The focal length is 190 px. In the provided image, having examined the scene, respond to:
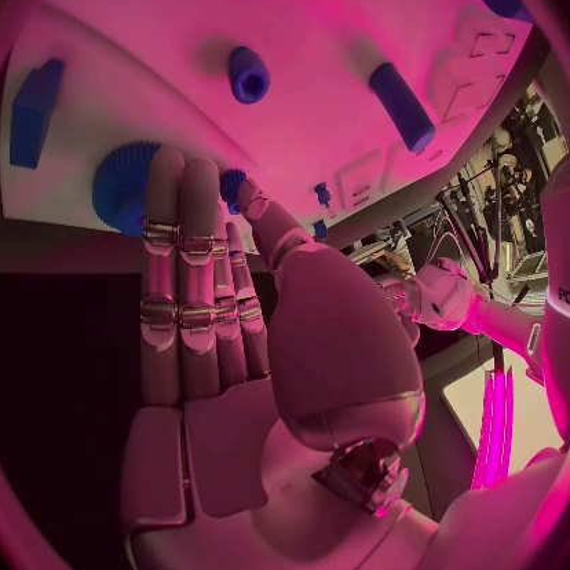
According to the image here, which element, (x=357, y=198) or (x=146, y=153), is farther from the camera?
(x=357, y=198)

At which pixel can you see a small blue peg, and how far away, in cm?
(234, 186), 11.2 cm

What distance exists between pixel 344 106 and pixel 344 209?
195mm

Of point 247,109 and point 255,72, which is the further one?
point 247,109

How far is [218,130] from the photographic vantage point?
8.2cm

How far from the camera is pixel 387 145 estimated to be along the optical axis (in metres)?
0.142

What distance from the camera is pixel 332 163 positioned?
0.150 meters

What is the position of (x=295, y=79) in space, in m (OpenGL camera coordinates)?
(0.005, 0.074, -0.064)

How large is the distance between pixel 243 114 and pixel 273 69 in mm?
23

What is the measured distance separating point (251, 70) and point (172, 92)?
1.75 inches

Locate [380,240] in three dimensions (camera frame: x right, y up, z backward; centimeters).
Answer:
(89.1, 32.2, -158.1)

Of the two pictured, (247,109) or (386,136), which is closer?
(247,109)

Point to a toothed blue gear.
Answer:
[119,186]

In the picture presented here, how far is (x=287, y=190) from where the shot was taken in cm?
16.8

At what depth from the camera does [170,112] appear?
6.1 centimetres

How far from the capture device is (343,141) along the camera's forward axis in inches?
4.93

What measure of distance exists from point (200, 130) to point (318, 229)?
0.229 meters

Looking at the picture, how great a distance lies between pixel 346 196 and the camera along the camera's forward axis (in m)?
0.211

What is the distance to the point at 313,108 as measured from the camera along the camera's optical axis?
0.083 meters
